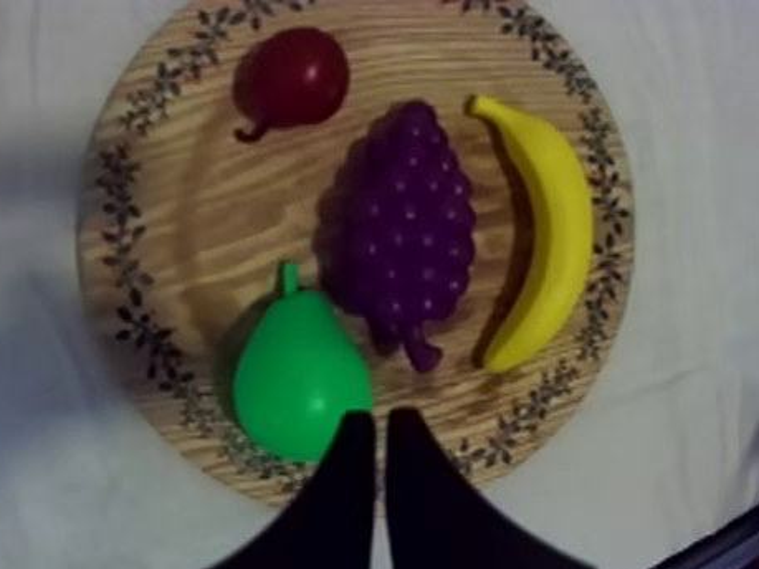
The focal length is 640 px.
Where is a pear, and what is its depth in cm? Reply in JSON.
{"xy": [296, 371], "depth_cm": 29.3}
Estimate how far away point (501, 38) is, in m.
0.356
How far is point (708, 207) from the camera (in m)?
0.432
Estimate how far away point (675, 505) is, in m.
0.449
